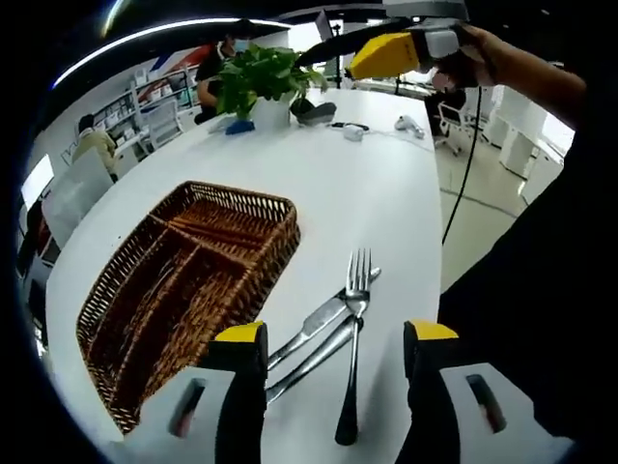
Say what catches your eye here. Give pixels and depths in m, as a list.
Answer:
- wicker tray [184, 280]: 0.184 m
- desk [386, 193]: 0.333 m
- fork [353, 333]: 0.182 m
- knife [314, 324]: 0.188 m
- spoon [314, 362]: 0.162 m

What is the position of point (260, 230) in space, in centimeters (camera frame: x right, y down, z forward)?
(-9.2, -1.0, 26.8)

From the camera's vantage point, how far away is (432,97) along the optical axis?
2.03m

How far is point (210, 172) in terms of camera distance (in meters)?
0.41

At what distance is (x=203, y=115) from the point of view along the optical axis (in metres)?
1.15

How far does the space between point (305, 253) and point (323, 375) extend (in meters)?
0.14

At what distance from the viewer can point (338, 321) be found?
19.0 centimetres

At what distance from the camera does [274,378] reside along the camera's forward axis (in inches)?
5.88

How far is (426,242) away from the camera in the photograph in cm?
25.9

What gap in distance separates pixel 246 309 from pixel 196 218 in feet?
0.69

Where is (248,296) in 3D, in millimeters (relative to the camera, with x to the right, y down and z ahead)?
(-73, 54, 174)

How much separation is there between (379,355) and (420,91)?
320.9 centimetres

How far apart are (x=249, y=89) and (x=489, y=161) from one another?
3221mm

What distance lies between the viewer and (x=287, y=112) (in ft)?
1.92

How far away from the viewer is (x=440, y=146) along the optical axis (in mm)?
2335

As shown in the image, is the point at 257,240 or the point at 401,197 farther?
the point at 401,197

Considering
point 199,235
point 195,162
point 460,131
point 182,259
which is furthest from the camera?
point 460,131

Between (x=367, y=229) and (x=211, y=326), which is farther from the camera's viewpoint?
(x=367, y=229)
